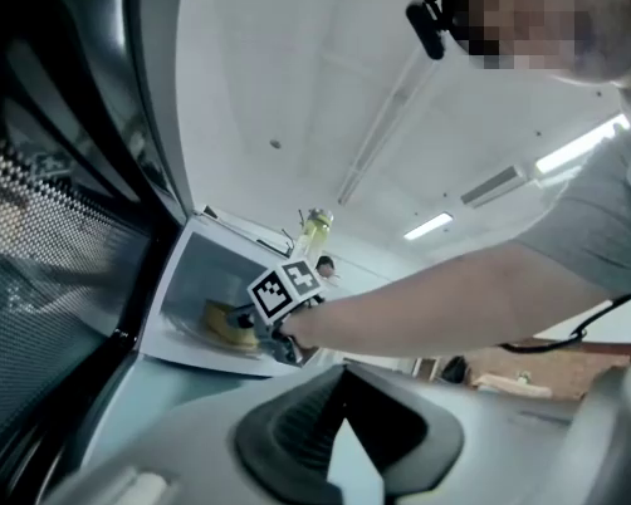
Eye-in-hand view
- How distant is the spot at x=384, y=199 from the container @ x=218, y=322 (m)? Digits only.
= 4.2
